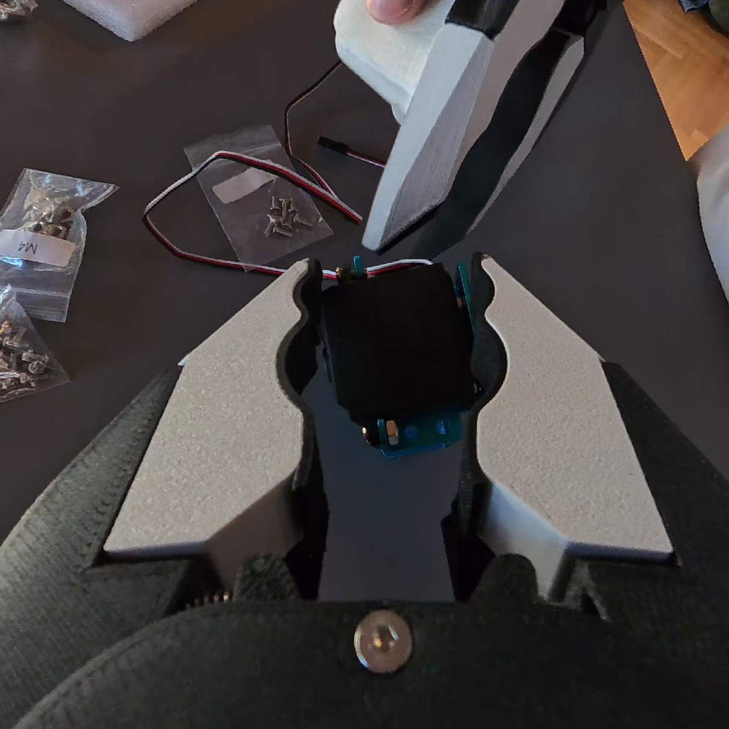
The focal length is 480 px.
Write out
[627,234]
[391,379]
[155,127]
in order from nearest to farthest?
[391,379], [155,127], [627,234]

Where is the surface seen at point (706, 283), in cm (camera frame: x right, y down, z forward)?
(17.2, -4.1, 22.7)

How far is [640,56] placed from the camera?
0.265m

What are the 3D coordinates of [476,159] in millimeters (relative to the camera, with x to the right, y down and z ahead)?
(42, -76, 167)

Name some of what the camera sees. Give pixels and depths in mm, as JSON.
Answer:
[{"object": "dark table", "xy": [73, 116], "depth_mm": 203}, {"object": "blue bracket", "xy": [420, 436], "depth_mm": 141}, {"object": "black servo", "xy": [396, 343], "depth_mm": 137}]

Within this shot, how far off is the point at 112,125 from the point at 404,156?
14.9 cm

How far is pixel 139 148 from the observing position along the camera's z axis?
0.668 feet

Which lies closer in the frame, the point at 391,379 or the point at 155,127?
the point at 391,379

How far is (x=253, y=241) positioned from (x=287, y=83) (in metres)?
0.089

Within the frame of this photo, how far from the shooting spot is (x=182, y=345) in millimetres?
186

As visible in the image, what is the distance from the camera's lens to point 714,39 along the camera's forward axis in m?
1.887

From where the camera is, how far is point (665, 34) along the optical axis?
72.78 inches

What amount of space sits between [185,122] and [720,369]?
27.0 cm

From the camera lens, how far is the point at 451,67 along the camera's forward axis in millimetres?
115

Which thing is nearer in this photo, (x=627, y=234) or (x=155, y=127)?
(x=155, y=127)

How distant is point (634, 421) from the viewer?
7.9 cm

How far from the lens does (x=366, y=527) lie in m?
0.179
